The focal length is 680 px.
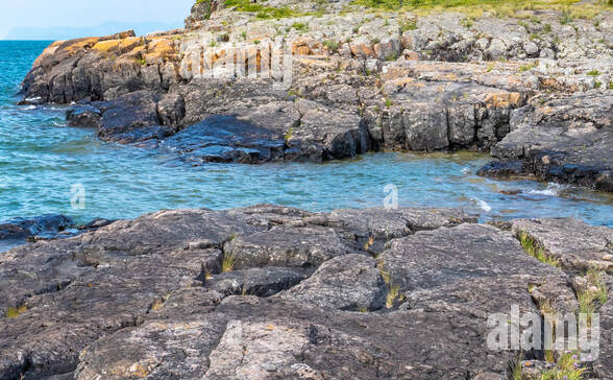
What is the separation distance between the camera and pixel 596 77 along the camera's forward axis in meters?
37.9

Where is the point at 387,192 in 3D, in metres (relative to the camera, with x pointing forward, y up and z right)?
(27.28, -0.04, 3.10)

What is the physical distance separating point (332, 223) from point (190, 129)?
23.6 metres

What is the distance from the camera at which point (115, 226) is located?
15.7 meters

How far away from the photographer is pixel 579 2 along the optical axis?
58.3 m

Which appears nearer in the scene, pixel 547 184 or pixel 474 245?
pixel 474 245

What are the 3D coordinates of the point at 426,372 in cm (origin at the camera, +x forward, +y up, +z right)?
(868, -216, 141)

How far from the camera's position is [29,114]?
50.0 meters

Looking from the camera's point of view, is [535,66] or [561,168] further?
[535,66]

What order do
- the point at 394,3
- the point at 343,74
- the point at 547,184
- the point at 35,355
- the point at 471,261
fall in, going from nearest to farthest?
the point at 35,355 → the point at 471,261 → the point at 547,184 → the point at 343,74 → the point at 394,3

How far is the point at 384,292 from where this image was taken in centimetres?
1187

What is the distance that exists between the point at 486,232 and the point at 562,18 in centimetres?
4040

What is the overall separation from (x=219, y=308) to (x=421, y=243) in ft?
17.1

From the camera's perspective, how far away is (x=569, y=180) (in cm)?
2780

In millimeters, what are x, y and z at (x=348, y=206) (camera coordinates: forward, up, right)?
(25030, -530, 1462)

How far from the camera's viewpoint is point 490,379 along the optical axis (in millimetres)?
8590

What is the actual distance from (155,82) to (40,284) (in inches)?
1500

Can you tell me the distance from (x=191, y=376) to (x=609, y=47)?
143 feet

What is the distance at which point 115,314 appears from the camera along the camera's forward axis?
1033cm

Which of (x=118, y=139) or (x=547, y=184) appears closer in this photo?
(x=547, y=184)

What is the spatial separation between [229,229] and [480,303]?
20.9 ft

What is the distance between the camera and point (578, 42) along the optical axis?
45.7 meters

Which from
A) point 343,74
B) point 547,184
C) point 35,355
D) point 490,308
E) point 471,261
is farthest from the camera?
point 343,74
